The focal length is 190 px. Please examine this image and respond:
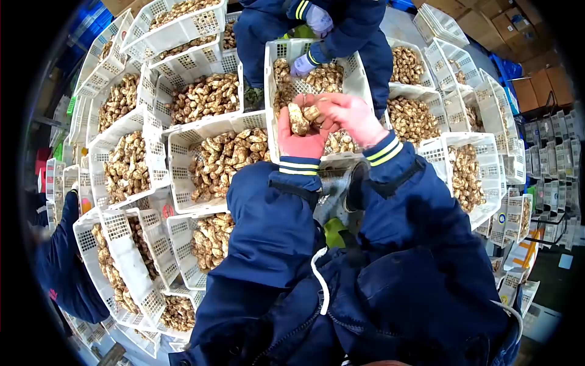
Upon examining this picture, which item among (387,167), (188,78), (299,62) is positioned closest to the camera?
(387,167)

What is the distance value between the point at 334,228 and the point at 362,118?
620 millimetres

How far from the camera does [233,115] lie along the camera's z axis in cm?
67.3

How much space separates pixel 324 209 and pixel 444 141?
1.991 feet

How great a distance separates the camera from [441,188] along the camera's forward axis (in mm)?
262

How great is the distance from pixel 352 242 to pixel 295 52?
69.2 cm

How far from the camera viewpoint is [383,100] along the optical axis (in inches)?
27.50

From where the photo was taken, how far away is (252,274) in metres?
0.26

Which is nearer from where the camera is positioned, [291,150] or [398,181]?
[398,181]

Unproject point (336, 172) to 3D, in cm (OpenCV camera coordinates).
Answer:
(14.5, -5.0, 90.5)

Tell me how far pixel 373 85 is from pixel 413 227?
592 millimetres

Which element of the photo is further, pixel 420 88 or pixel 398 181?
pixel 420 88

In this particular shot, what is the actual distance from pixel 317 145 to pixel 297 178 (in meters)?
0.08

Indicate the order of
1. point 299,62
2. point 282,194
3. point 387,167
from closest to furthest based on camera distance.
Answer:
1. point 387,167
2. point 282,194
3. point 299,62

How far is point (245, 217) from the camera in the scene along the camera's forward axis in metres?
0.30

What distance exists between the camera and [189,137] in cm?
71.9

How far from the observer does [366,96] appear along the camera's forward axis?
590mm

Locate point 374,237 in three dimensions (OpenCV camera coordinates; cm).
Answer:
(17.8, 14.2, 45.5)

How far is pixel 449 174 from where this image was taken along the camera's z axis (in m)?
0.44

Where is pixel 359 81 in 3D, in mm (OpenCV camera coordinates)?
(196, -375, 599)

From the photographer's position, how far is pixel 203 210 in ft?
2.12

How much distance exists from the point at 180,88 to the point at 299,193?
92.9cm
